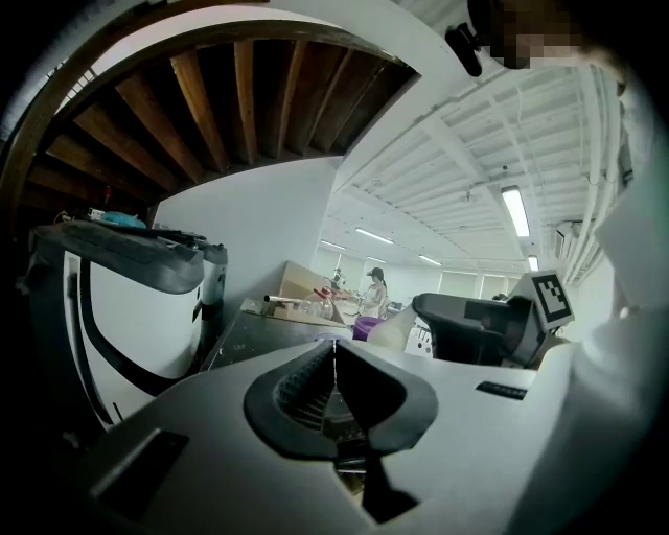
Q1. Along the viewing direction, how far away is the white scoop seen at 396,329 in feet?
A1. 0.6ft

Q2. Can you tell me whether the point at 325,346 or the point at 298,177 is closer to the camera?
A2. the point at 325,346

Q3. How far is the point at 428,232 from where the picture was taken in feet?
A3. 11.0ft

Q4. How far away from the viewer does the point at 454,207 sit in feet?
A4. 7.1ft

